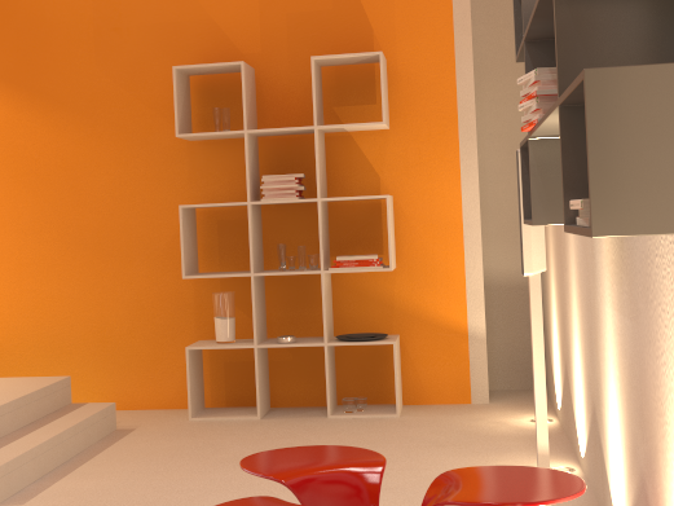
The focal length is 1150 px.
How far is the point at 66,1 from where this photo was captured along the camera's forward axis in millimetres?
6853

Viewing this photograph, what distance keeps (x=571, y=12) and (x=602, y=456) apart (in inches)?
89.7

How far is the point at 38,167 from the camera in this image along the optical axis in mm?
6907

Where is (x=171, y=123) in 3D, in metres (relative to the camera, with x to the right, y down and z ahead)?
(-0.99, -0.78, 6.81)

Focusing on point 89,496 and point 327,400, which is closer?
point 89,496

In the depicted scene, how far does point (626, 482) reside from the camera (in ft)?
11.6

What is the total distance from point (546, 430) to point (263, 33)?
135 inches

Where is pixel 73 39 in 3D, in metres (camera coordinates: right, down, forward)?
(-1.60, -1.30, 6.86)

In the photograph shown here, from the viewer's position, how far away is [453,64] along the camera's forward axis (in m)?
6.62

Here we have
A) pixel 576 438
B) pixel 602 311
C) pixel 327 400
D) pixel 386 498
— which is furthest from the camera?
pixel 327 400

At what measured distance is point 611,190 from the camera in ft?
5.93

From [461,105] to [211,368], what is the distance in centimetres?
213

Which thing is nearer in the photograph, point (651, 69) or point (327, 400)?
point (651, 69)

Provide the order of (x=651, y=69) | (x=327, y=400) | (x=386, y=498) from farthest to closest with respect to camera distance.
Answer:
(x=327, y=400), (x=386, y=498), (x=651, y=69)

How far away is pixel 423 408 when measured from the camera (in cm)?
659

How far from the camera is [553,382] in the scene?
6398 millimetres

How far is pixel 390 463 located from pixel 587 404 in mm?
1013

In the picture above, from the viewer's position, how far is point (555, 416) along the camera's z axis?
620cm

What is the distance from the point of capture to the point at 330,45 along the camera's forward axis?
6.69m

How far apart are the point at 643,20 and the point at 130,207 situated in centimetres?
496

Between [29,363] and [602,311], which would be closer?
[602,311]

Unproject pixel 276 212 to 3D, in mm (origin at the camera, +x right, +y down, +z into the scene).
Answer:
(-360, -237, 6759)

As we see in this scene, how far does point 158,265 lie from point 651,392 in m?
4.32
